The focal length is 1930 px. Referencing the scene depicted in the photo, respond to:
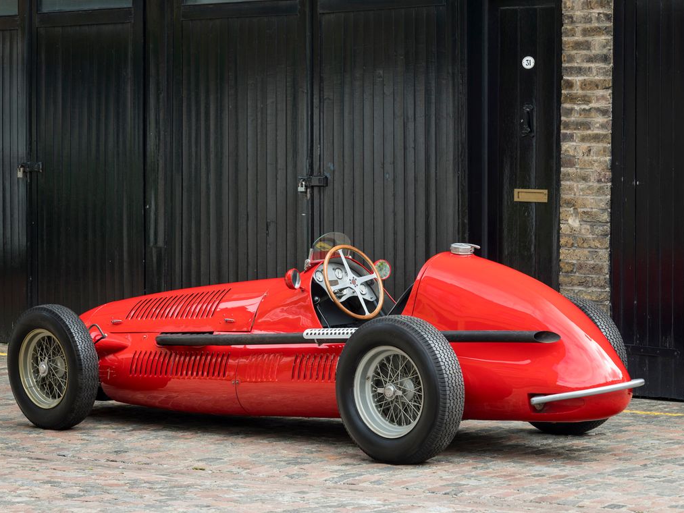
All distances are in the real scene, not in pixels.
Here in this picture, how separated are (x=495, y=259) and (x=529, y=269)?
0.34 metres

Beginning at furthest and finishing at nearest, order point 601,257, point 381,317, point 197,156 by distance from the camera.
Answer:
point 197,156, point 601,257, point 381,317

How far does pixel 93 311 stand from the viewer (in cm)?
1261

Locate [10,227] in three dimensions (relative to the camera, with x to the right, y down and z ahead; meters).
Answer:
(-3.15, -0.27, 18.33)

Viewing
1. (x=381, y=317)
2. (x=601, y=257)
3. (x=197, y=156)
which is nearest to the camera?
(x=381, y=317)

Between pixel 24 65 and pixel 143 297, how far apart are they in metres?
6.22

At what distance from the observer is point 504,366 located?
387 inches

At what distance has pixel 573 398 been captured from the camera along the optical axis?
9.66m

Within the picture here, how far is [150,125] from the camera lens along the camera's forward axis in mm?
17205

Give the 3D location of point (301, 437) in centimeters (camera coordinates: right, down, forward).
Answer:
(-24, 106, 1130)

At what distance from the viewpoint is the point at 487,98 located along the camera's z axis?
15024mm

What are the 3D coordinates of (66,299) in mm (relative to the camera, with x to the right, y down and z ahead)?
(-2560, 398, 17919)

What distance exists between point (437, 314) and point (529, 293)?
21.8 inches

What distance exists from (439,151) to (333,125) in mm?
1107

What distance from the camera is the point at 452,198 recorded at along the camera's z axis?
49.5ft

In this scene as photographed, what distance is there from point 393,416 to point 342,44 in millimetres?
6297

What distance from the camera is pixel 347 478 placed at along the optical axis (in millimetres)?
9340

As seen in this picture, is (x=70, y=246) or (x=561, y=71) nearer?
(x=561, y=71)

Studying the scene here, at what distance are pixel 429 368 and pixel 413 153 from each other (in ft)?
19.8

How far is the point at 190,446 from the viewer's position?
35.5 feet

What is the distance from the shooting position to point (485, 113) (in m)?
15.0

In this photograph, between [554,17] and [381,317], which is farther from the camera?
[554,17]

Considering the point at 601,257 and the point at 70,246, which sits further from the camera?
the point at 70,246
